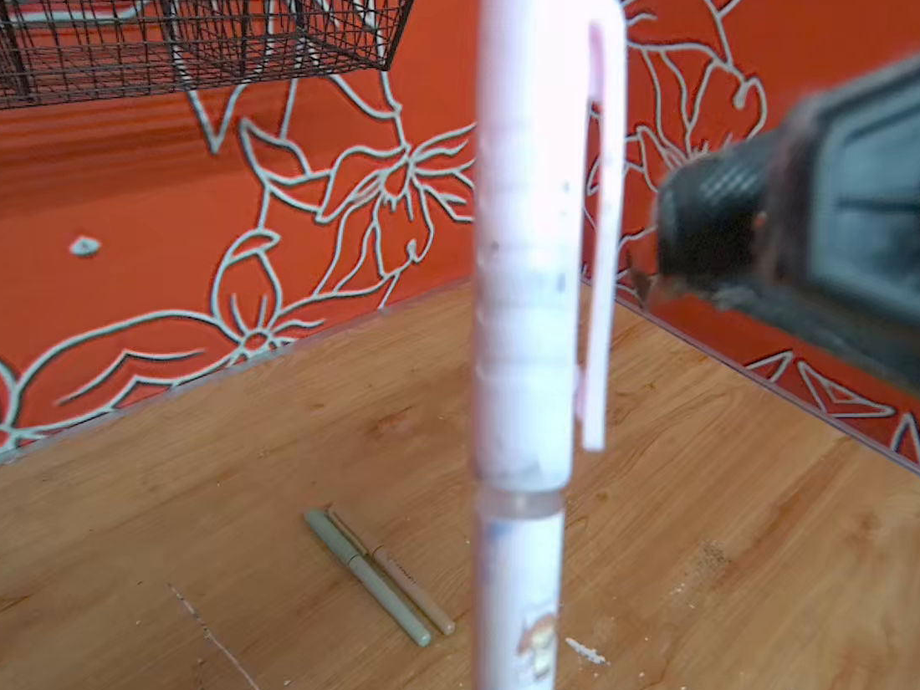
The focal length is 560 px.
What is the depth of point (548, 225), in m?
0.06
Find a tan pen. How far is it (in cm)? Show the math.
Location: (375, 554)
Edges: (329, 506), (454, 631)
Size in pixels = sqrt((454 - 329)**2 + (631 - 506)**2) = 177 px
Physical size ~ 13.8 cm
Distance from the camera = focal length * physical size / size in pixels = 560 * 13.8 / 177 = 43.7 cm
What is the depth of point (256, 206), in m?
0.54
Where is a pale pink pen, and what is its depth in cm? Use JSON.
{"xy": [548, 13], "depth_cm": 6.0}
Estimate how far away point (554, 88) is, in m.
0.06
